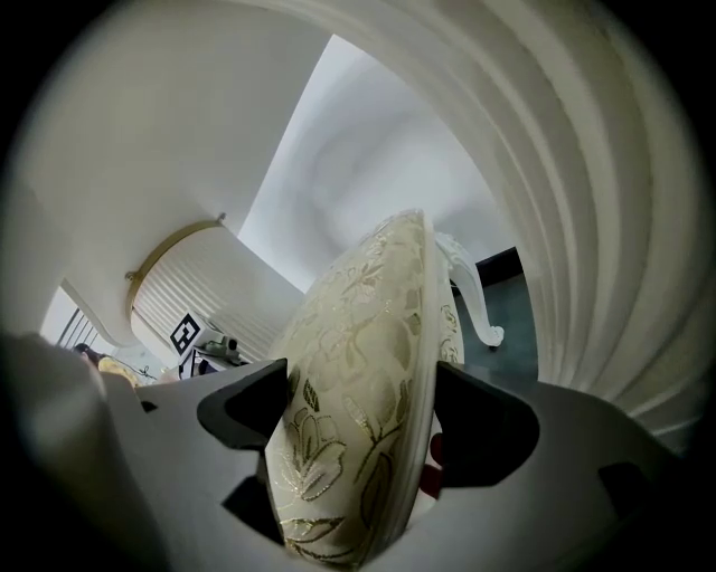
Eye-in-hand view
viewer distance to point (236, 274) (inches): 12.7
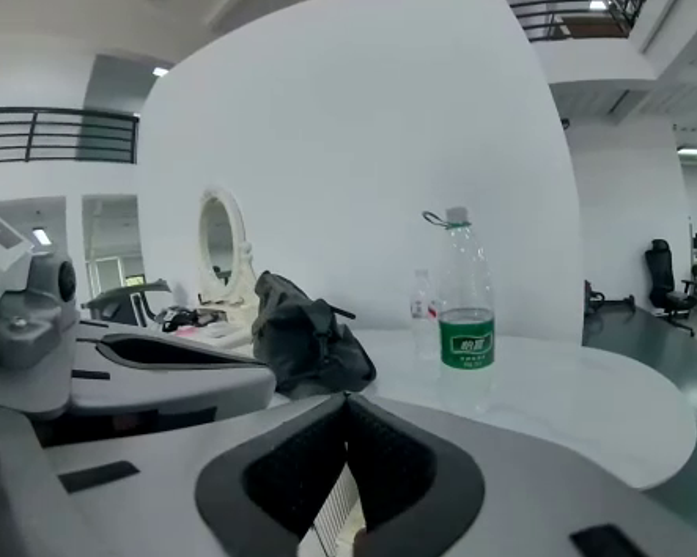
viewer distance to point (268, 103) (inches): 38.6
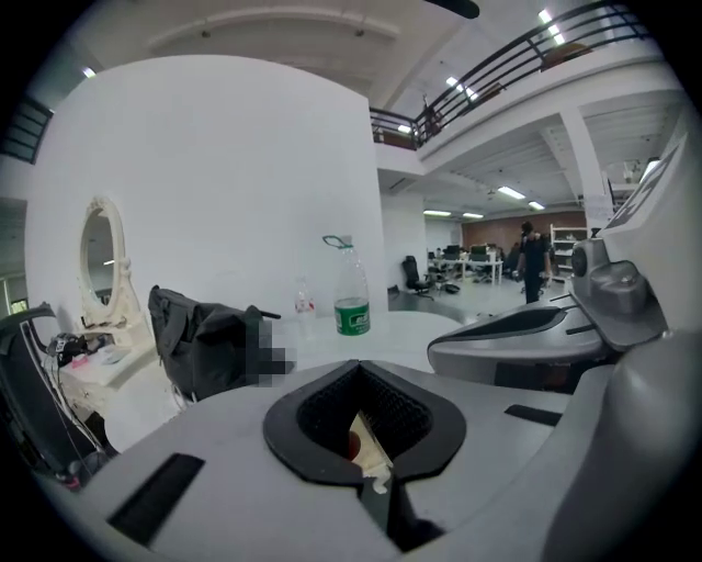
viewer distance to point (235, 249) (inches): 23.2
